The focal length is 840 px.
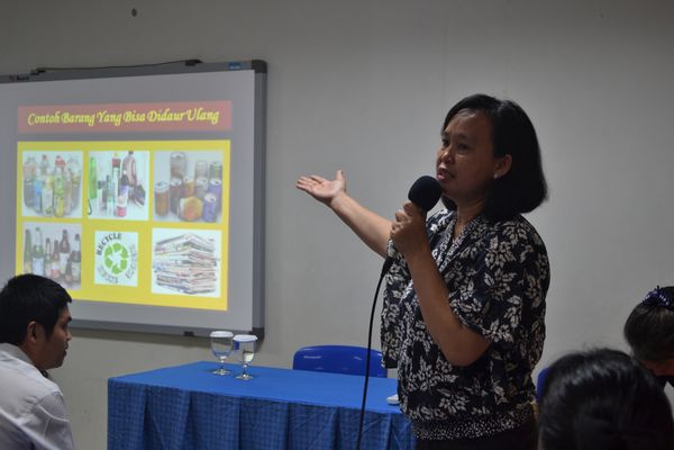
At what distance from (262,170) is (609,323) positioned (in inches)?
70.5

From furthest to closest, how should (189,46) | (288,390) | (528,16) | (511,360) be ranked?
(189,46)
(528,16)
(288,390)
(511,360)

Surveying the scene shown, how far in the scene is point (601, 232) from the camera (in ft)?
11.8

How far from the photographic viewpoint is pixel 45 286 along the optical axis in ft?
7.13

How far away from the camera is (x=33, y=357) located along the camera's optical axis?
2.09 metres

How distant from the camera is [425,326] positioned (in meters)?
1.59

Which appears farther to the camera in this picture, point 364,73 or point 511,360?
point 364,73

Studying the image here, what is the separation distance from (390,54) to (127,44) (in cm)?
152

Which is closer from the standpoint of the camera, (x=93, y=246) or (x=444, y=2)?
(x=444, y=2)

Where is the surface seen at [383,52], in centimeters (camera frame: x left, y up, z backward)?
(-22, 82, -397)

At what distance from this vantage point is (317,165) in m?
4.12

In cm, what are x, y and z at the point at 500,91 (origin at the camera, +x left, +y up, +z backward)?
(-73, 59, -375)

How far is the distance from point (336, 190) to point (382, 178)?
1900 mm

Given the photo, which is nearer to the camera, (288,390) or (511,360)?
(511,360)

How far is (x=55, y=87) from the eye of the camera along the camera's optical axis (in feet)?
15.4

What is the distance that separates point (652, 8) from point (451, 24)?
86 cm

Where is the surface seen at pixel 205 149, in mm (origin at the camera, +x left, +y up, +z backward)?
(678, 390, -4316)

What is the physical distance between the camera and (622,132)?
140 inches

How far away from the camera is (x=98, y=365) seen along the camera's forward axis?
15.3 ft

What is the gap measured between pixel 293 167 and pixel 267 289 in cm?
63

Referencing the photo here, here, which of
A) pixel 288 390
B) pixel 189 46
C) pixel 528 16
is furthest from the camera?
pixel 189 46

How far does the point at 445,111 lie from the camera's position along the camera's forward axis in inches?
152

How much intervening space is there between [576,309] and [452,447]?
7.34ft
